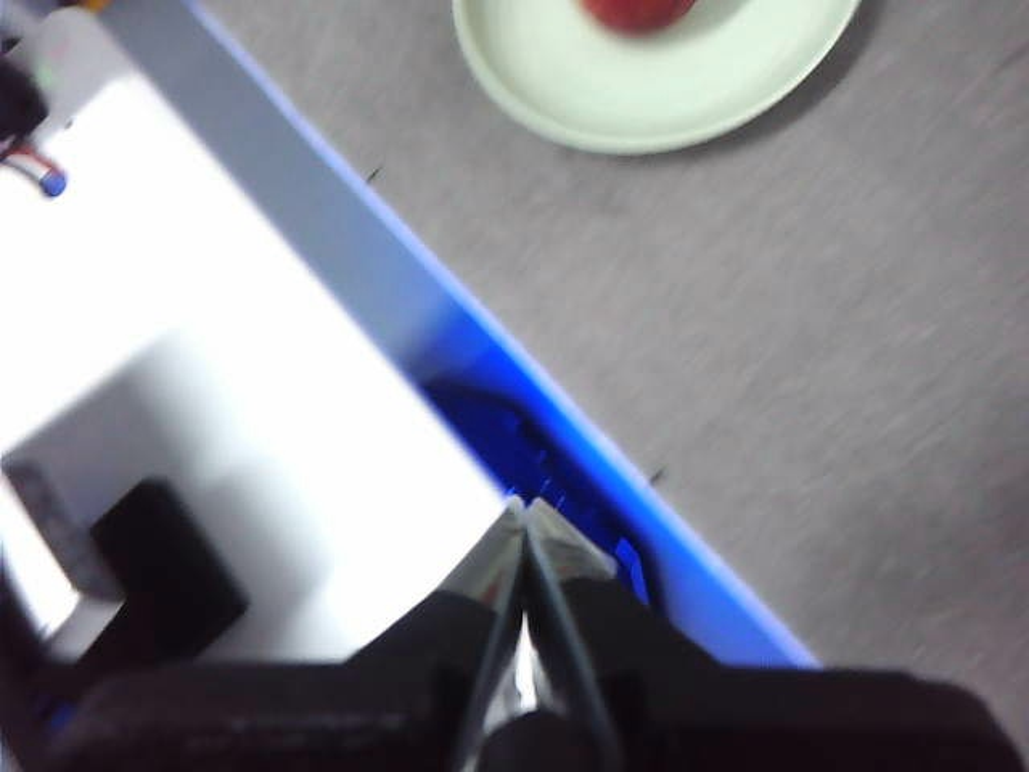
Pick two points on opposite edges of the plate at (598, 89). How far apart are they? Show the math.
Actual span ≈ 15.9 cm
Edge pixels: (476, 77), (803, 77)
Apparent span = 803 - 476 = 327 px
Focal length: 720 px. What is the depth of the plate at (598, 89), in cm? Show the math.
Distance from the camera = focal length × actual span / apparent span = 720 × 15.9 / 327 = 35.0 cm
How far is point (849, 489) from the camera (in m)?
0.312
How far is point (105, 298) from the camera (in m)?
0.405
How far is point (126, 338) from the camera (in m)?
0.398
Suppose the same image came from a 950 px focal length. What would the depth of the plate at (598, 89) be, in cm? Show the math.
Distance from the camera = focal length × actual span / apparent span = 950 × 15.9 / 327 = 46.2 cm
